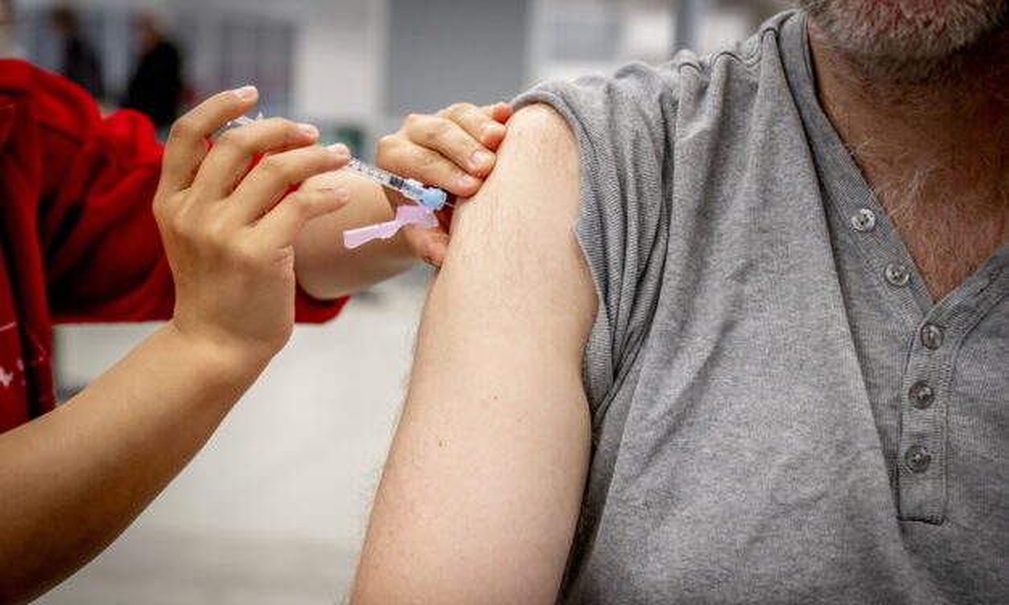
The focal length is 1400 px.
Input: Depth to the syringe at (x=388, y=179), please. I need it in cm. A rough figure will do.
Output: 76 cm
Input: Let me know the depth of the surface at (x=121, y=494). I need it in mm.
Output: 666 mm
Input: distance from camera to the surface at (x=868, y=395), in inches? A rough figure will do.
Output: 27 in
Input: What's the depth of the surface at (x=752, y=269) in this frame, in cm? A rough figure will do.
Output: 69 cm
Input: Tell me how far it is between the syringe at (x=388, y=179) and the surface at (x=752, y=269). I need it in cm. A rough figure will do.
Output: 20 cm
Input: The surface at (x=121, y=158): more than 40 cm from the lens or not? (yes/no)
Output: yes
